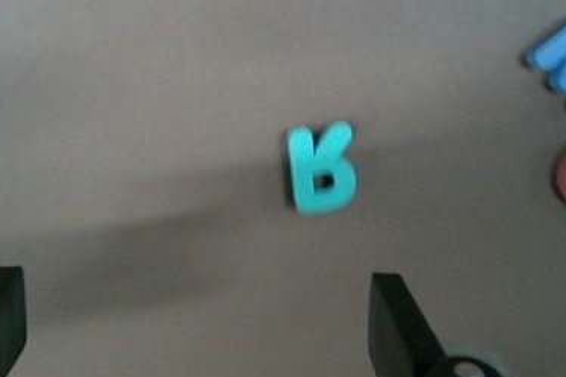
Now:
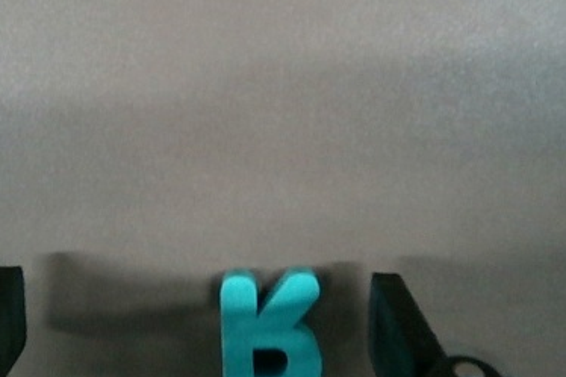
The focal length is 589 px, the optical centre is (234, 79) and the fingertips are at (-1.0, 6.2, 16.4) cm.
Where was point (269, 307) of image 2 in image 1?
[320, 147]
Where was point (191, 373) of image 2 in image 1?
[270, 195]
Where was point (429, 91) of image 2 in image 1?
out of view
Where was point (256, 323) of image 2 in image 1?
[313, 158]
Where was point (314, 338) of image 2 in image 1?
[350, 165]
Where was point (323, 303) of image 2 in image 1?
[353, 143]
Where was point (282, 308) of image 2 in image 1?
[329, 146]
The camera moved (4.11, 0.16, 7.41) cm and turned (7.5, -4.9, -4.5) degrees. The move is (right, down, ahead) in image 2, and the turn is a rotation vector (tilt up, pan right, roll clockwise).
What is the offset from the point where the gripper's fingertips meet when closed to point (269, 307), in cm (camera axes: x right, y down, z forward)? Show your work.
Match in image 1: (320, 147)
Lens distortion: small
Without the rotation = (320, 147) rotated by (-7.5, 4.9, 4.5) degrees = (366, 237)
Disparity in x = 366 − 269 = 97 px
Pixels from centre = 366 − 234 = 132 px
Depth = (focal length × move right − pixels from centre × move ahead) / disparity = (589 × 4.11 − 132 × 7.41) / 97 = (2420.79 − 978.12) / 97 = 1442.67 / 97 = 14.9 cm
Right of the camera = (x − centre x) × depth / focal length = (269 − 234) × 14.9 / 589 = 0.9 cm
Down from the camera = (y − centre y) × depth / focal length = (307 − 79) × 14.9 / 589 = 5.8 cm
Offset = (right, down, depth) − fingertips = (0.9, 5.8, 14.9) − (-1.0, 6.2, 16.4) = (1.9, -0.4, -1.5) cm
Between the fingers? yes
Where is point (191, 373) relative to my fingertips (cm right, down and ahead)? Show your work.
Match in image 1: (270, 195)
Lens distortion: small
Without the rotation = (270, 195) rotated by (-7.5, 4.9, 4.5) degrees = (310, 284)
Disparity in x = 310 − 191 = 119 px
Pixels from centre = 310 − 234 = 76 px
Depth = (focal length × move right − pixels from centre × move ahead) / disparity = (589 × 4.11 − 76 × 7.41) / 119 = (2420.79 − 563.16) / 119 = 1857.63 / 119 = 15.6 cm
Right of the camera = (x − centre x) × depth / focal length = (191 − 234) × 15.6 / 589 = -1.1 cm
Down from the camera = (y − centre y) × depth / focal length = (373 − 79) × 15.6 / 589 = 7.8 cm
Offset = (right, down, depth) − fingertips = (-1.1, 7.8, 15.6) − (-1.0, 6.2, 16.4) = (-0.1, 1.6, -0.8) cm
Between the fingers? maybe
